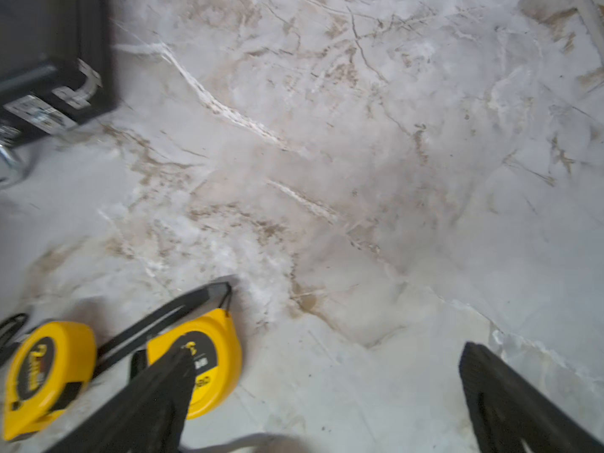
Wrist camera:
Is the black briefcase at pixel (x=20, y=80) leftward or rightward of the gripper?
Left
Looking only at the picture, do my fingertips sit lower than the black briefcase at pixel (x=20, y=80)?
Yes
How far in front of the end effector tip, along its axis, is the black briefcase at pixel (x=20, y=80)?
18.3 cm
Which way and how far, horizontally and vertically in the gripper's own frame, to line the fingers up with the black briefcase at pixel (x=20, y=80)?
Left: 25.4 cm and up: 6.4 cm
